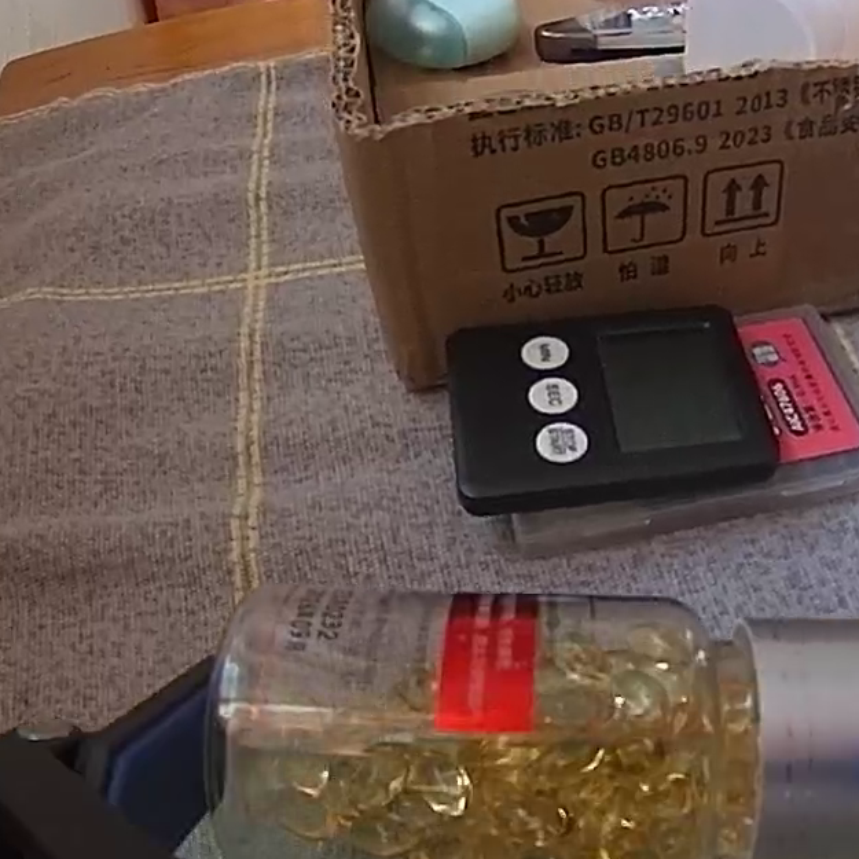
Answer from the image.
If the centre marker had to be moved to sit on the black digital timer, should the marker go left or right? Answer in JSON.
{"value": "right"}
Of the two upright gridlines in a rule-of-thirds overlay, which one, right or left, is more distant from the grey woven cloth seen at (x=120, y=402)? Answer in JSON.
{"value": "right"}
If the black digital timer swapped spots with whatever lies at the centre of the frame, would the black digital timer head right or left? Answer in JSON.
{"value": "left"}
Which side edge of the image, left or right, would the grey woven cloth seen at (x=120, y=402) reach if pushed sideways along the longest route out? Answer in JSON.
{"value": "right"}
